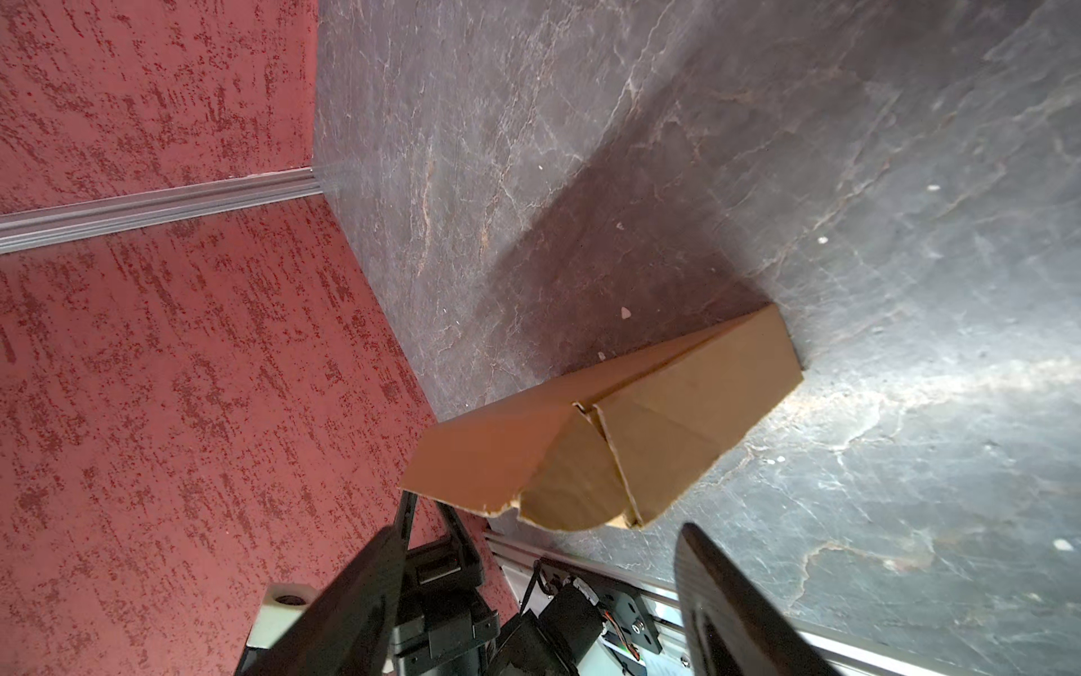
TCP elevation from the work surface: 18.0 centimetres.
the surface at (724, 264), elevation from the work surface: 0.0 centimetres.
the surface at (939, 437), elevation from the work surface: 0.0 centimetres.
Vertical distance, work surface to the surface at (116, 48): 19.7 centimetres.
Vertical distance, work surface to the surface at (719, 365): 6.8 centimetres.
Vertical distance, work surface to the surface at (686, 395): 9.5 centimetres.
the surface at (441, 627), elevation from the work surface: 18.7 centimetres.
